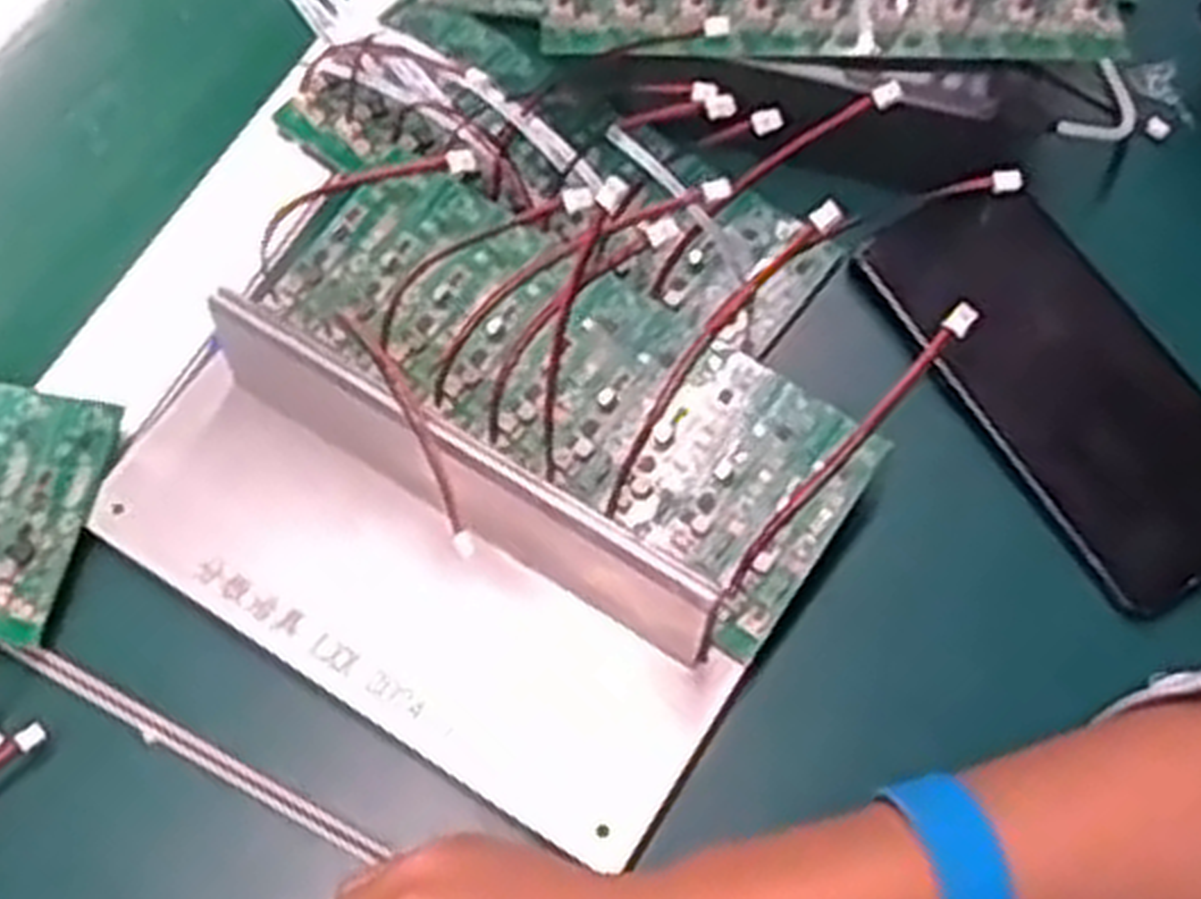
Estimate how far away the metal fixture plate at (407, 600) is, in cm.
44.1
